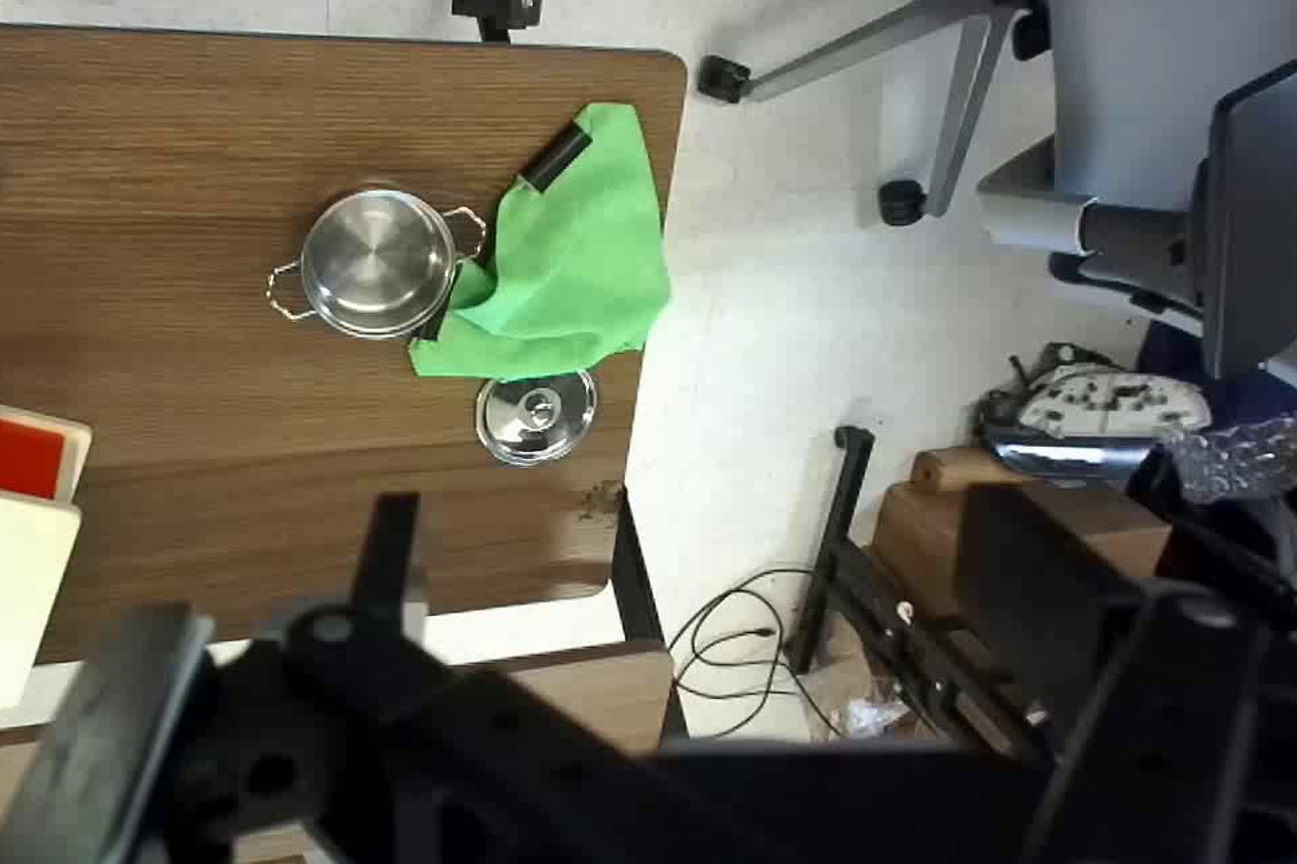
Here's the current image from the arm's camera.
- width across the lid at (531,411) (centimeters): 9.2
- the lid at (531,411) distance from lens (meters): 0.746
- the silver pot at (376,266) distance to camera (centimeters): 65.5
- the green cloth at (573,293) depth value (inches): 26.7
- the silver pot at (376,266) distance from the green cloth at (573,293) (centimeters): 13.5
